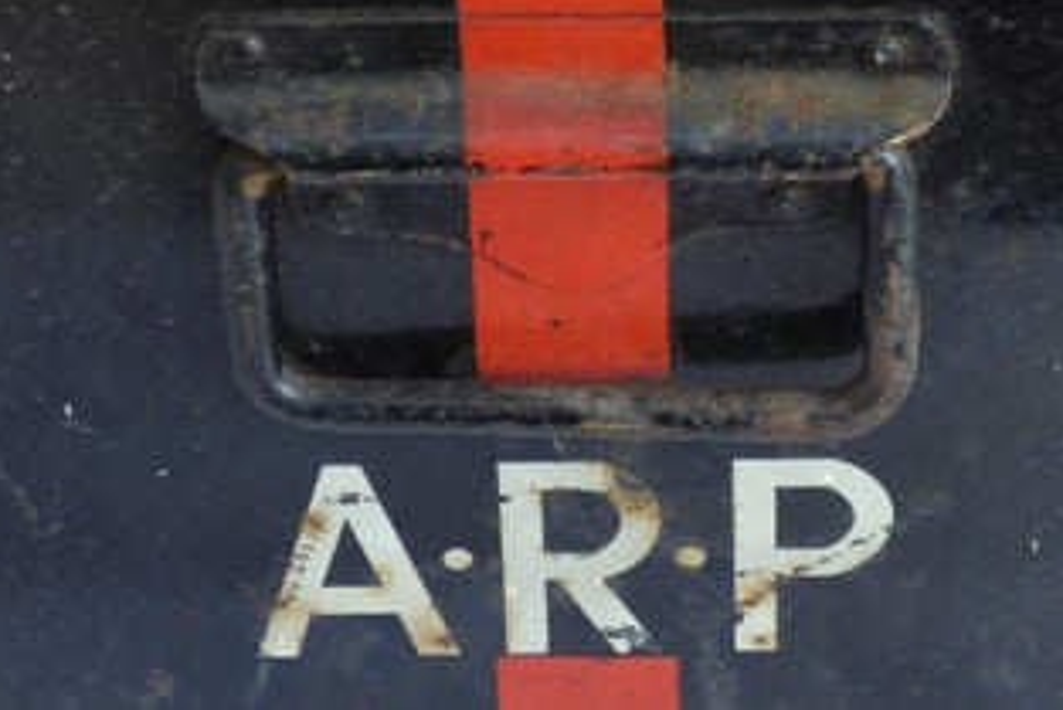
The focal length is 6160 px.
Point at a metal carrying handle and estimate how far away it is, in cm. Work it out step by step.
Pixel: (714, 249)
Edges: (219, 222), (911, 229)
Size in the image = √((911 − 219)² + (229 − 222)²) = 692 px
Physical size ≈ 9.6 cm
Depth = focal length × physical size / size in the image = 6160 × 9.6 / 692 = 85.5 cm
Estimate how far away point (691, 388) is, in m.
0.862
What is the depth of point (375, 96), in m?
0.837
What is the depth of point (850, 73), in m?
0.834
